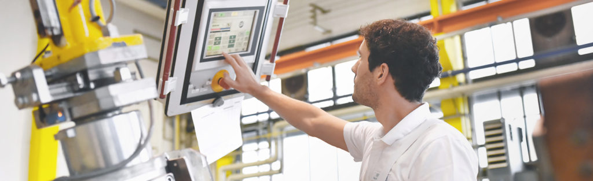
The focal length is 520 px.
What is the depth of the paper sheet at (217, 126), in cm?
189.9
